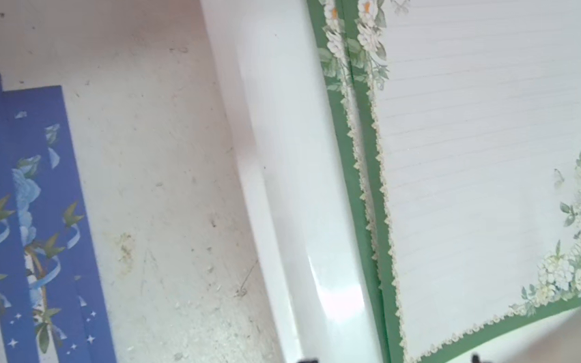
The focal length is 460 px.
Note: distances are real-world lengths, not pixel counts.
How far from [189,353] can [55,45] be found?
14.2 cm

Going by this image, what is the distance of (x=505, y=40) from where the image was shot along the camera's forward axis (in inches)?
9.97

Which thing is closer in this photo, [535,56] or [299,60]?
[299,60]

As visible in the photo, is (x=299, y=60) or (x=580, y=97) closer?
(x=299, y=60)

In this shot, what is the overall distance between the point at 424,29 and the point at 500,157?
8.9 cm

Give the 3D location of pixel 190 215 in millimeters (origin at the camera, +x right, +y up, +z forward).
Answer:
(-44, -14, 234)

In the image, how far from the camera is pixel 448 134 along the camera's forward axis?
255 mm

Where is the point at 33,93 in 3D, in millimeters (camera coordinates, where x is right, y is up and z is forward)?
(-102, 36, 213)

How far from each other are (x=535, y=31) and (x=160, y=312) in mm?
254

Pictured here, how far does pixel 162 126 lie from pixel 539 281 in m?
0.244

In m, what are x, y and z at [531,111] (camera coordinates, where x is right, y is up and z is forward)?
(0.152, 0.041, 0.263)

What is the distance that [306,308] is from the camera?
250 mm

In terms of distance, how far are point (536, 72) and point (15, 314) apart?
0.949 feet

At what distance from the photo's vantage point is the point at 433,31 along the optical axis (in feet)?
0.800

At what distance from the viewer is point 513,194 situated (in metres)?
0.269

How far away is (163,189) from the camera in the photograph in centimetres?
22.9

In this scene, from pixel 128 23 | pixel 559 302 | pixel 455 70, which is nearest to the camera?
pixel 128 23

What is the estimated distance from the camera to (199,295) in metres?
0.240

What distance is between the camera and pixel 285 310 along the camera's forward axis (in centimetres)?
17.5

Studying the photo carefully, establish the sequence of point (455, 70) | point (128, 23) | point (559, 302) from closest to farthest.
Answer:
1. point (128, 23)
2. point (455, 70)
3. point (559, 302)

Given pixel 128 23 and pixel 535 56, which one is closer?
pixel 128 23

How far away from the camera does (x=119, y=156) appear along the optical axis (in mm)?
224

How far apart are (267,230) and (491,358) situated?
0.197m
